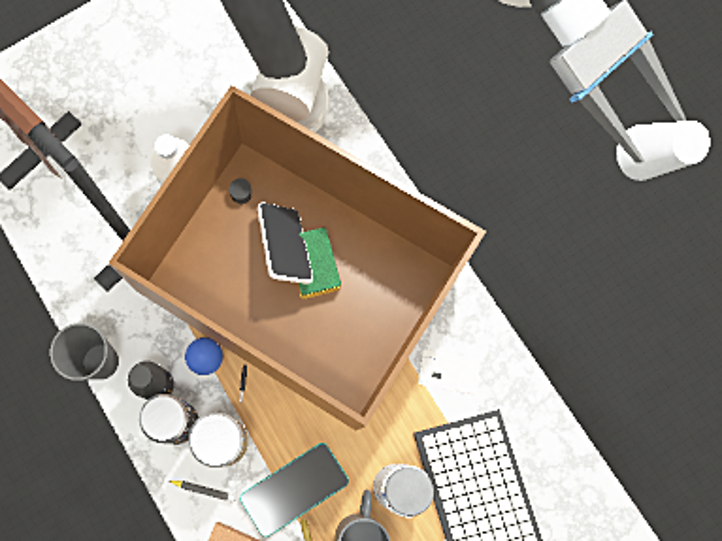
Question: Less than 2 metres from the camera: is that where the ball @ <204, 357> is? Write 1 for yes and 0 for no.
Answer: 1

Question: Give the depth of the cup @ <83, 353> relative to the camera. Tell me briefly.
Answer: About 1.051 metres from the camera.

Question: Taking the can @ <217, 440> as the reference, how far behind it is the surface at <532, 310> in depth? Tell me briefly.
Answer: I'd say 1.115 metres.

Question: What's the camera's distance to the surface at <370, 208>? Tell me briefly.
Answer: About 1.112 metres.

Question: Depth to the surface at <191, 187>, please. Tell me briefly.
Answer: Its depth is about 1.053 metres.

Question: How far from the camera would you say the surface at <289, 83> is? Tell me briefly.
Answer: Roughly 1.039 metres from the viewpoint.

Question: Not the pixel distance, the real one: how far is the ball @ <204, 357> from the can @ <217, 440>? Tell me briefly.
Answer: Roughly 0.134 metres.

